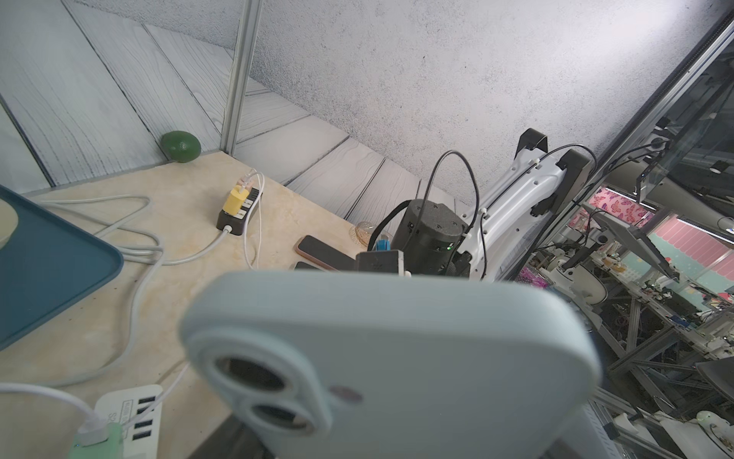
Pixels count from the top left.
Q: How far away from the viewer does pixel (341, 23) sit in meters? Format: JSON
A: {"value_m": 0.721}
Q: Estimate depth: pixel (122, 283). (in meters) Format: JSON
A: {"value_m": 0.341}
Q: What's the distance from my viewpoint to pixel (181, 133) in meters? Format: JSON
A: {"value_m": 0.582}
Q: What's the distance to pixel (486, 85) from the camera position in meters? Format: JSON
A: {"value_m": 0.711}
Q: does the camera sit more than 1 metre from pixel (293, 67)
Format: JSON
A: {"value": false}
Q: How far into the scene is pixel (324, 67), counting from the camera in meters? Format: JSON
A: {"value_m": 0.789}
